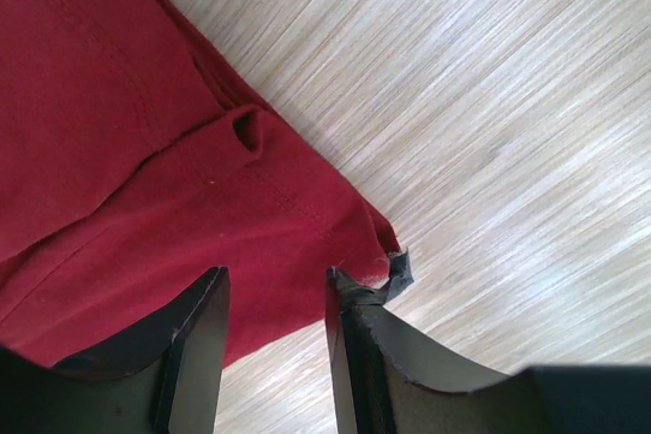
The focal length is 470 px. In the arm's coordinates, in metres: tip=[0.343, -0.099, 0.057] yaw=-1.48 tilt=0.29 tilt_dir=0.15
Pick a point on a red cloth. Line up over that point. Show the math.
Red cloth: pixel (88, 159)
Going straight down, the gripper lands at: (278, 217)
Gap right in the image ≈ -0.066 m
Gap up in the image ≈ 0.025 m
Image right, in the arm's axes = (cos(yaw), sin(yaw)) = (cos(-1.48), sin(-1.48)) = (0.091, -0.996)
Image up, in the arm's axes = (-sin(yaw), cos(yaw)) = (0.996, 0.091)
Move = gap right * image right + gap up * image up = -0.066 * (0.091, -0.996) + 0.025 * (0.996, 0.091) = (0.019, 0.068) m
New position = tip + move = (0.343, -0.099) + (0.019, 0.068) = (0.362, -0.031) m
Distance to move = sqrt(0.019^2 + 0.068^2) = 0.071 m
Lined up before moving (within 0.02 m)? 0.071 >= 0.02, so no
